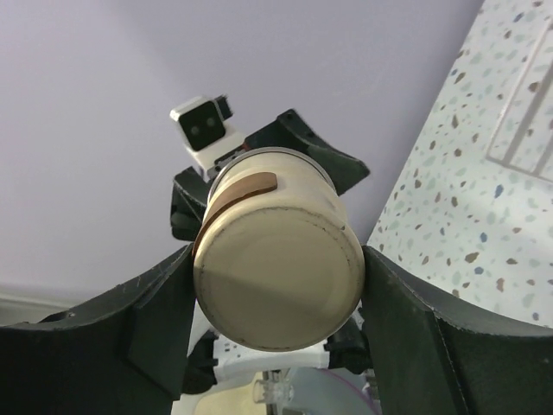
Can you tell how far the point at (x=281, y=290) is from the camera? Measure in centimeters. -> 12.2 cm
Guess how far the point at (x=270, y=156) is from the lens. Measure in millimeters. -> 168 mm
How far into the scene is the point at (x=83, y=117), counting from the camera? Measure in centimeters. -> 63.8 cm
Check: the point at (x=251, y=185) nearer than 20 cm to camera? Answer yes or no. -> yes
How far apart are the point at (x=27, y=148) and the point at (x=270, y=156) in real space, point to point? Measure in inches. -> 27.1 in
